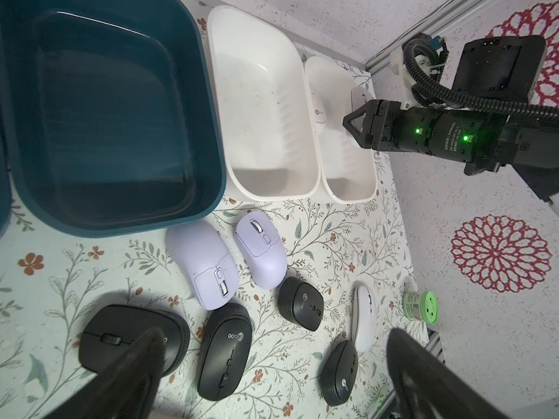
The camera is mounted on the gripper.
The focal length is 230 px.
How far above or below the gripper's pointing line does the teal plastic bin at [112, 119] sit in the in-hand camera?
[A] down by 5.2 centimetres [B] up by 5.2 centimetres
[B]
Would lining up on the teal plastic bin at [112, 119] mean heading right?
[A] Yes [B] No
[B]
Compute the distance along the gripper's forward axis from the finger tips to the teal plastic bin at [112, 119].
[A] 10.0 centimetres [B] 47.7 centimetres [C] 21.8 centimetres [D] 104.4 centimetres
[C]
